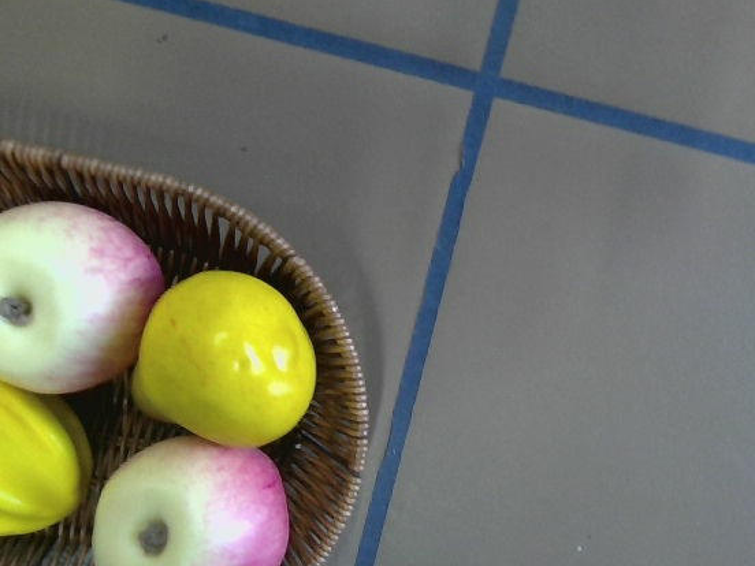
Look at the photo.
Query: teleop here, will the yellow fruit at column 226, row 365 fit between the pads at 5 cm open? Write 1 for yes and 0 for no.
Result: 0
